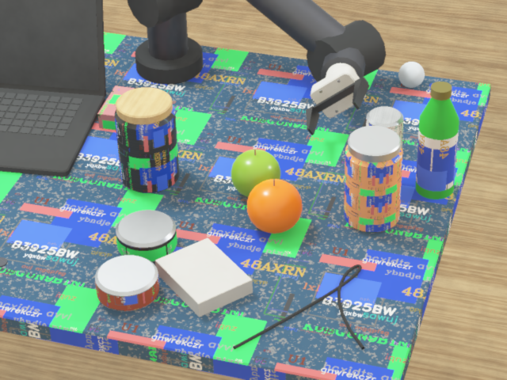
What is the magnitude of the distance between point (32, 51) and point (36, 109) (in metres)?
0.098

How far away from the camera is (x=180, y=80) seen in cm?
229.0

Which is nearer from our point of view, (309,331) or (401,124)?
(309,331)

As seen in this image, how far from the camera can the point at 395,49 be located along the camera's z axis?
3.849 meters

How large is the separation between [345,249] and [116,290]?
0.335 meters

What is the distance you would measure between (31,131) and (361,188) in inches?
22.56

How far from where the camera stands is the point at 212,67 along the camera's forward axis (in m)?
2.336

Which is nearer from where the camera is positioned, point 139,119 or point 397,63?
point 139,119

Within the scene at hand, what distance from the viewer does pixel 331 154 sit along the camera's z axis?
2.118m

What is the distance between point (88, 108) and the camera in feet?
7.282

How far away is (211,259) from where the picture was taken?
6.168 feet

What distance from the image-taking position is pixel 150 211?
195.2 centimetres

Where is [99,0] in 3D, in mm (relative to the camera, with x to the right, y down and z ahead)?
(-245, -302, 2180)

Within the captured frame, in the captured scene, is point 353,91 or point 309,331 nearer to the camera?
point 309,331

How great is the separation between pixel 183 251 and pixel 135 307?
0.117m

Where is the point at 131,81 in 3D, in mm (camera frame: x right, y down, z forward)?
(-205, -182, 2304)

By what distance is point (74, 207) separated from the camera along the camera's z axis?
6.636 feet
